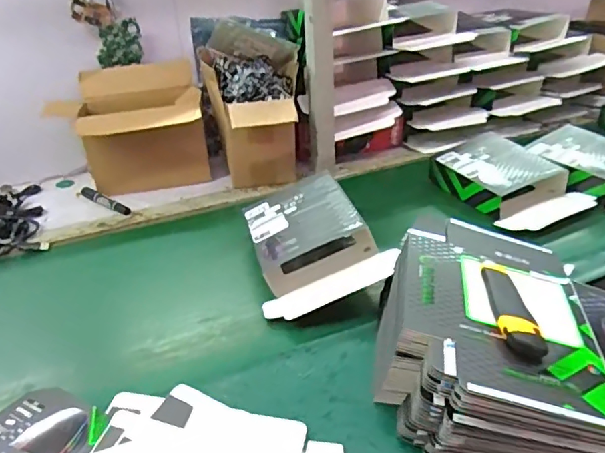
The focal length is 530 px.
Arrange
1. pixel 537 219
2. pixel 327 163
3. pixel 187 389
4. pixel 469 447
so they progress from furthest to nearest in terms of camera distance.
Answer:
pixel 327 163 → pixel 537 219 → pixel 187 389 → pixel 469 447

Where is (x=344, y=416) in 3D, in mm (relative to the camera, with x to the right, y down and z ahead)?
(45, 207, 569)

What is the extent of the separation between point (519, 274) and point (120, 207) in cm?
71.0

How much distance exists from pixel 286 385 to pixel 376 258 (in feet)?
0.795

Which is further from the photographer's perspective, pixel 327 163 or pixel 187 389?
pixel 327 163

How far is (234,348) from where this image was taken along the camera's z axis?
2.194 ft

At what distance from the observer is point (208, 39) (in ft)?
3.782

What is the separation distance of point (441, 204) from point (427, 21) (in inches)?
16.89

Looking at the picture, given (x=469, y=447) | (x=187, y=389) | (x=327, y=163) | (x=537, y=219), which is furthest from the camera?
(x=327, y=163)

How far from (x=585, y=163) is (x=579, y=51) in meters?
0.485

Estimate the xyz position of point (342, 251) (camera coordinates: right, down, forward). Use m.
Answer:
(0.061, 0.038, 0.793)

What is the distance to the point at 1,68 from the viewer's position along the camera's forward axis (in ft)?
4.788

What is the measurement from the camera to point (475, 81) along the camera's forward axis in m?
1.221

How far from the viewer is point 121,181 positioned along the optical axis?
1023 millimetres

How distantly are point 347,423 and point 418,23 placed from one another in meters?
0.882

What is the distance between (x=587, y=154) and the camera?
99.1 cm

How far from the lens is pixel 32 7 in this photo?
1496mm

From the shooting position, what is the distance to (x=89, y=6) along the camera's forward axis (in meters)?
1.018

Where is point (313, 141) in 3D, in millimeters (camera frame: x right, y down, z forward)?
(22, -167, 1039)

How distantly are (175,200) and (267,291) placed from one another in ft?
1.161

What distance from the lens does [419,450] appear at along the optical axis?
1.731 feet

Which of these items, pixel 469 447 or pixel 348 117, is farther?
pixel 348 117

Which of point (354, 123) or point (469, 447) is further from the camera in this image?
point (354, 123)
